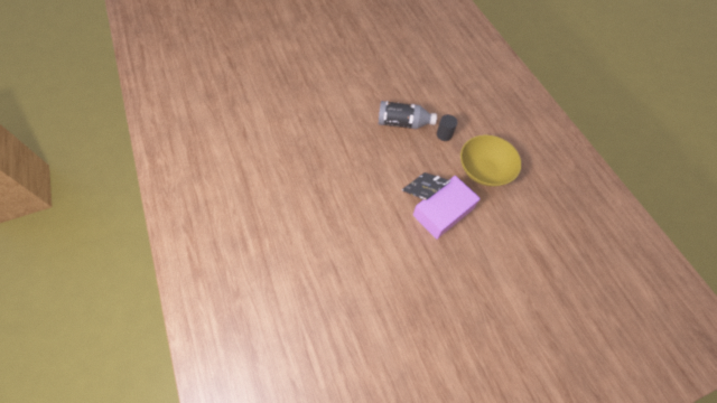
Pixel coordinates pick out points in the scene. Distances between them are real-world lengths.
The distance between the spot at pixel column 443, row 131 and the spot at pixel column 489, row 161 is 5.8 inches.
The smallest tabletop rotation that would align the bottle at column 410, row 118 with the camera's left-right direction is 8°.
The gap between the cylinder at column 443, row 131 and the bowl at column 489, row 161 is 2.0 inches.
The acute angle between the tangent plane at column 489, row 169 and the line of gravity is 90°.
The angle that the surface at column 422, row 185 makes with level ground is 37°.
